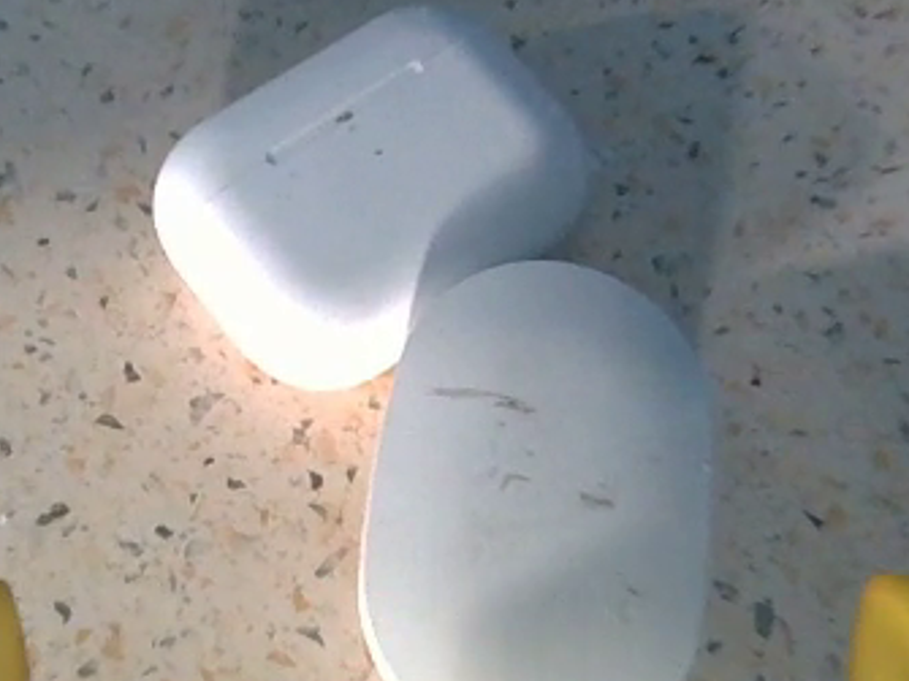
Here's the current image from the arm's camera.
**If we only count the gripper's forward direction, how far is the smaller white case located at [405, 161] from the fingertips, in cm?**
7 cm.

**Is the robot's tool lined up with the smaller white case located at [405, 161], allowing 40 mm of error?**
yes

